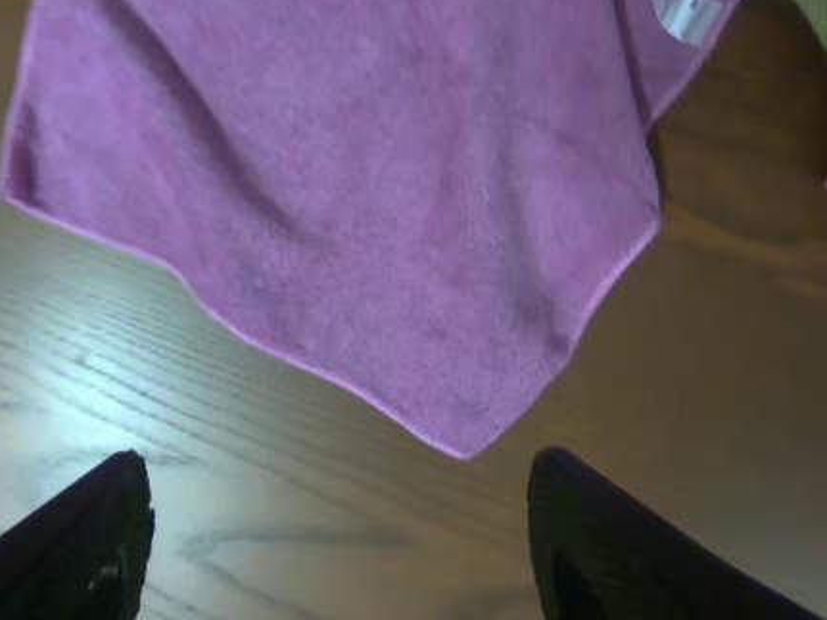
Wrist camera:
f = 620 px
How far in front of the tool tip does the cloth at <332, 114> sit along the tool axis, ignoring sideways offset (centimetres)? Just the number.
21.7

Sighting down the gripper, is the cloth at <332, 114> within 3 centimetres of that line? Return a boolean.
true

